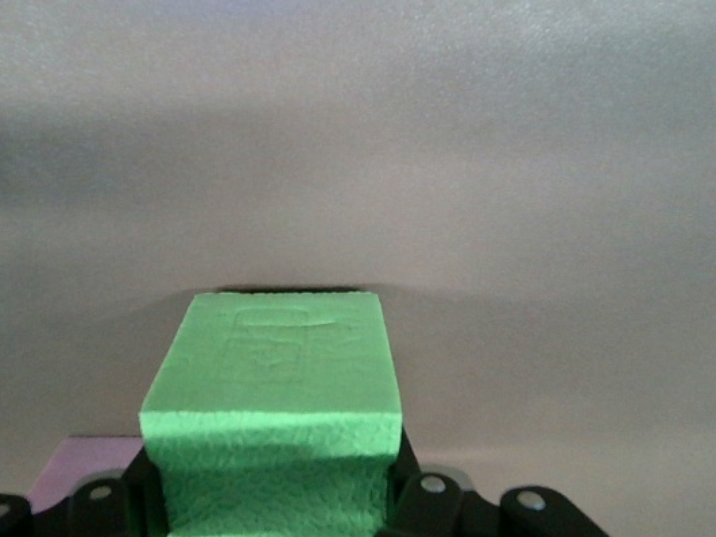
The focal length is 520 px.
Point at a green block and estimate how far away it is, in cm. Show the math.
Position in the image: (273, 416)
Opposite edges: (142, 428), (401, 428)
Apparent size = 401 - 142 = 259 px
Real size: about 5.8 cm
Distance = focal length * real size / apparent size = 520 * 5.8 / 259 = 11.6 cm
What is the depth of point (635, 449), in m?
0.202
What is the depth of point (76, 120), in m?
0.163
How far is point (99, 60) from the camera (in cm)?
15.7
